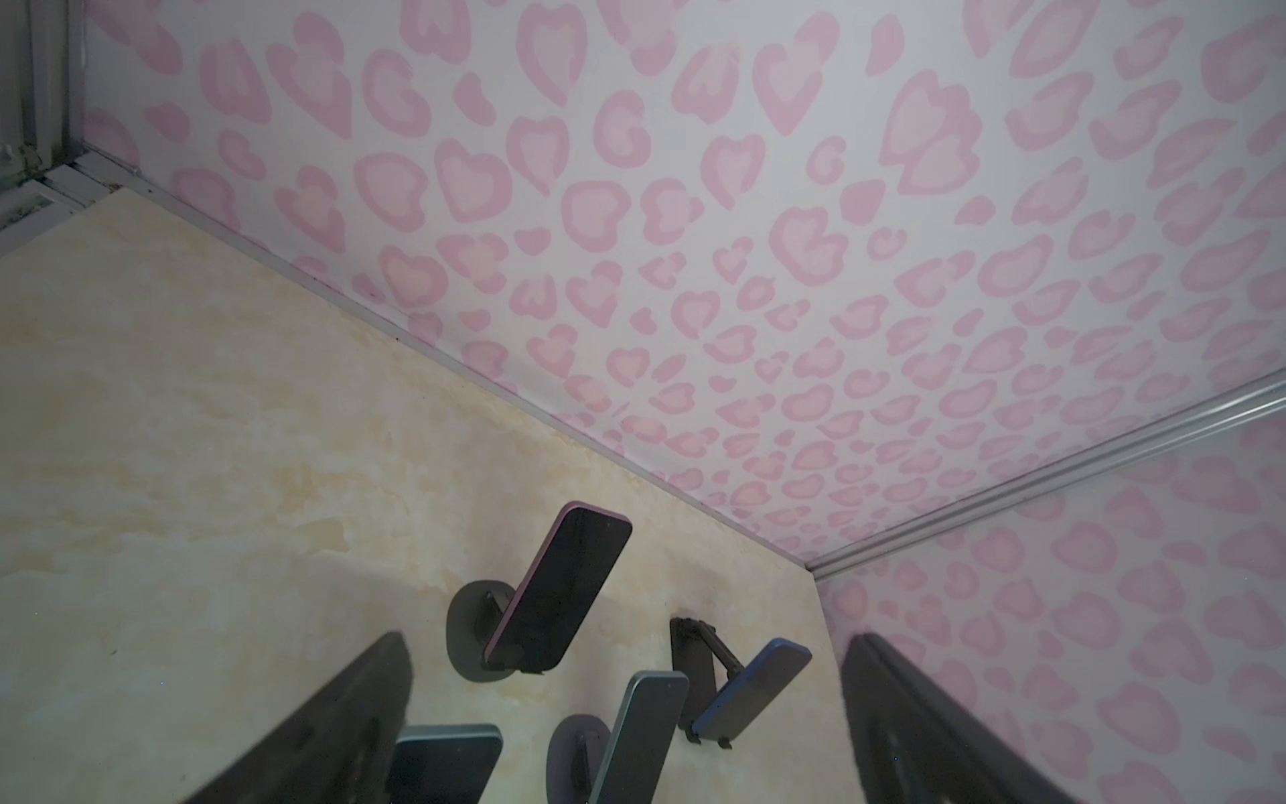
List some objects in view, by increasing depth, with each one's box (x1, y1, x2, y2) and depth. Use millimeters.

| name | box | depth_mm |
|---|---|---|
| black smartphone | [386, 725, 502, 804] | 241 |
| black smartphone | [484, 502, 632, 673] | 359 |
| black smartphone | [589, 671, 689, 804] | 372 |
| black phone stand | [445, 580, 515, 683] | 419 |
| black phone stand | [546, 714, 611, 804] | 422 |
| black smartphone | [693, 638, 812, 740] | 490 |
| black phone stand | [670, 617, 744, 750] | 584 |

